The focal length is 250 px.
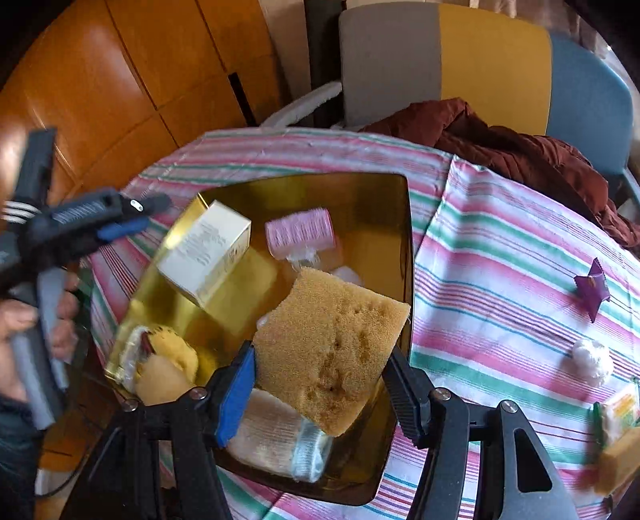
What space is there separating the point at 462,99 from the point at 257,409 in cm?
61.1

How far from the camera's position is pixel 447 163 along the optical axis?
297 mm

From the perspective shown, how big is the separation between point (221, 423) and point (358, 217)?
24.8 centimetres

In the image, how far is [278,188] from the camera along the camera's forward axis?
0.913 ft

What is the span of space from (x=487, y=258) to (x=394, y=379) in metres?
0.20

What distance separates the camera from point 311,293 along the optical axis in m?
0.12

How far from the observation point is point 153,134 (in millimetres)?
642

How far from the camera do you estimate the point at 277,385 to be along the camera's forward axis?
101 millimetres

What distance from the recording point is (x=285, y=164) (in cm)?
37.9

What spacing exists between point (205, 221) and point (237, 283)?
77 mm

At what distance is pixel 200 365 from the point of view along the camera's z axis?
0.709 ft

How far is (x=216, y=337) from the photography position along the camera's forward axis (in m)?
0.23

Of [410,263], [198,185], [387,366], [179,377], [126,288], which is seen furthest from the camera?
[198,185]

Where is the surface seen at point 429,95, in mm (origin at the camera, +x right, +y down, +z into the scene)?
(366, -612, 582)

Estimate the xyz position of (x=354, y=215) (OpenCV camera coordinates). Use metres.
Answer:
(0.040, -0.074, 0.272)

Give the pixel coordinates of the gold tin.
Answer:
(406, 223)

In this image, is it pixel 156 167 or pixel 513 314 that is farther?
pixel 156 167

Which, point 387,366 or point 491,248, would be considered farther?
point 491,248
